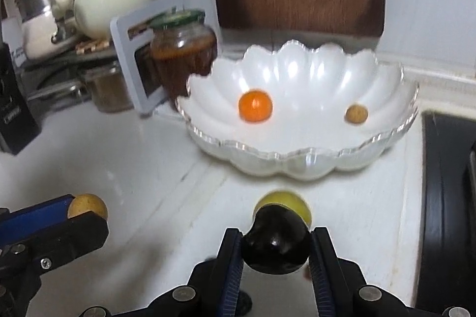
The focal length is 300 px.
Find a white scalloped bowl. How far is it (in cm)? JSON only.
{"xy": [308, 139], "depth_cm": 35.8}
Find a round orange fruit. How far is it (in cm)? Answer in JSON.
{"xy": [253, 103], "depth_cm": 37.8}
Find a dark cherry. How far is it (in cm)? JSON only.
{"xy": [275, 245], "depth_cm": 11.0}
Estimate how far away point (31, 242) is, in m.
0.089
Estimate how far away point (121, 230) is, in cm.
27.6
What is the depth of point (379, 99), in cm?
38.4
